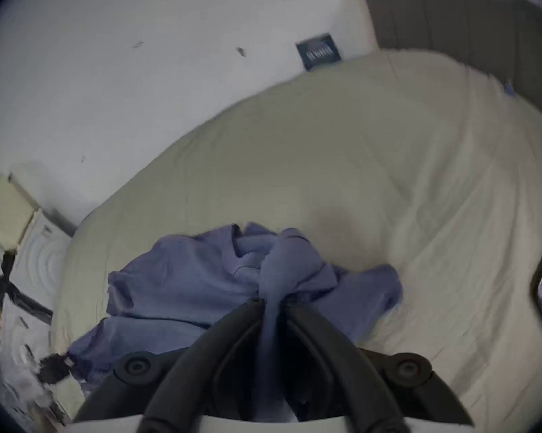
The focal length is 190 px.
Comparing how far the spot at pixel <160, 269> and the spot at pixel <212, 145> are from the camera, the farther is the spot at pixel <212, 145>.
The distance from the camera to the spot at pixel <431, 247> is 146 millimetres.
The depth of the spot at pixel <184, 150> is 586 millimetres.
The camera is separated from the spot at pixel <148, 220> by 405 millimetres.
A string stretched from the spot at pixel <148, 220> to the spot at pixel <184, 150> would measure 297 millimetres.
